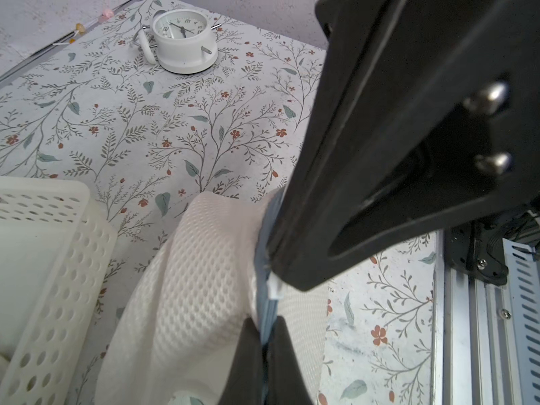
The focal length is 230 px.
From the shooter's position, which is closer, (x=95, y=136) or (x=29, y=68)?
(x=95, y=136)

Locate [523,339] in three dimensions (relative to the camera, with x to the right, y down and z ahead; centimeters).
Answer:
(28.9, 14.5, 26.3)

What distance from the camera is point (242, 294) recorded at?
89 mm

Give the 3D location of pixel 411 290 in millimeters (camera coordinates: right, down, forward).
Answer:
(170, 99, 275)

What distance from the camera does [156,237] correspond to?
272mm

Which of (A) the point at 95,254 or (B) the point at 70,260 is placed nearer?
(B) the point at 70,260

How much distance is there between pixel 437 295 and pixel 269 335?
0.290 meters

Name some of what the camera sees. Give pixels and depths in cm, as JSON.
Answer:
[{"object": "basket wall", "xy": [65, 253], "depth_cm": 18.4}, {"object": "alarm clock", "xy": [183, 45], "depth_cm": 37.3}]

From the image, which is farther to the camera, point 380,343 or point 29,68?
point 29,68

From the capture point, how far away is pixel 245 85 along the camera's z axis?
16.10 inches

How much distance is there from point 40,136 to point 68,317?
0.268m

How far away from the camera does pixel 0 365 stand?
18.9cm

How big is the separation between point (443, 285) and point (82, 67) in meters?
0.637

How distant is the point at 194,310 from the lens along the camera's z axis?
0.093 metres

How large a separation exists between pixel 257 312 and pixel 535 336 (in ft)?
1.235

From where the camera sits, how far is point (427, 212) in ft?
0.213

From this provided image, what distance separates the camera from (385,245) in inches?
2.74

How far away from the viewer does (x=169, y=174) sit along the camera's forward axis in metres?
0.312
